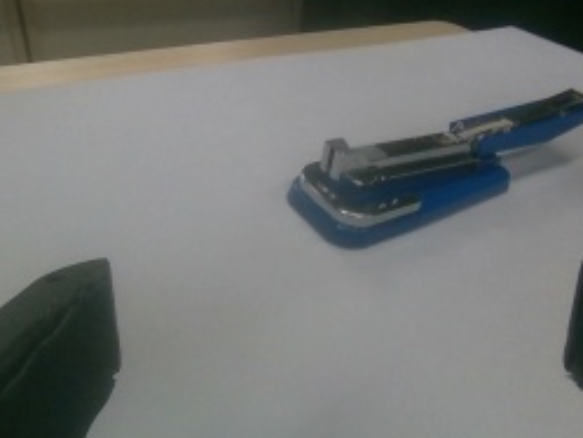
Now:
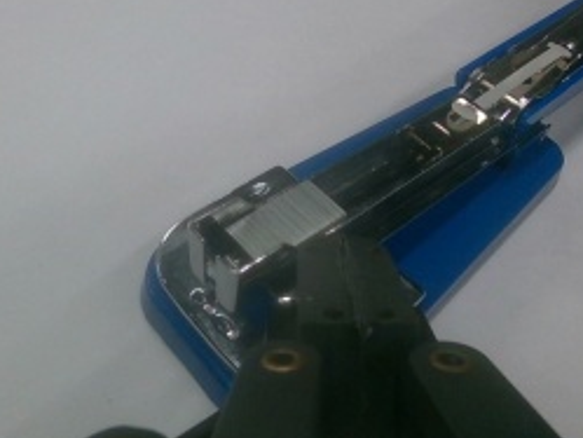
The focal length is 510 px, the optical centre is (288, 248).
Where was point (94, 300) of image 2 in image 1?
[265, 196]
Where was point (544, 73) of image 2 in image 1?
[496, 129]
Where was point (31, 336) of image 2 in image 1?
[238, 202]
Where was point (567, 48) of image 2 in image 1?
[512, 121]
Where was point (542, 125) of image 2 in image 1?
[495, 155]
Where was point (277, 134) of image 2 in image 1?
hidden
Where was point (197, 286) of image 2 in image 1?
[319, 181]
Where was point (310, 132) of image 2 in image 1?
hidden
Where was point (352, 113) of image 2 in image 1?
hidden
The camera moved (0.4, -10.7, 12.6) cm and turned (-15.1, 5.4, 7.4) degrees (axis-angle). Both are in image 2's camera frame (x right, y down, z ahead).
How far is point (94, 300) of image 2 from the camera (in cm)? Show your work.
In image 1: (265, 196)
Lens distortion: small
With the camera's turn undone = (265, 196) rotated by (15.1, -5.4, -7.4) degrees = (197, 59)
Shift in y = 59 - 300 = -241 px
Pixels from centre = 59 - 248 = -189 px
Depth = (focal length * move down - pixels from centre * move ahead) / shift = (510 * (-10.7) - (-189) * 12.6) / (-241) = (-5457 - (-2381.4)) / (-241) = -3075.6 / (-241) = 12.8 cm
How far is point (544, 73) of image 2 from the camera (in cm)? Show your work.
In image 1: (496, 129)
Lens distortion: small
With the camera's turn undone = (496, 129) rotated by (15.1, -5.4, -7.4) degrees = (434, -45)
Shift in y = -45 - 73 = -118 px
Pixels from centre = -45 - 248 = -293 px
Depth = (focal length * move down - pixels from centre * move ahead) / shift = (510 * (-10.7) - (-293) * 12.6) / (-118) = (-5457 - (-3691.8)) / (-118) = -1765.2 / (-118) = 15.0 cm
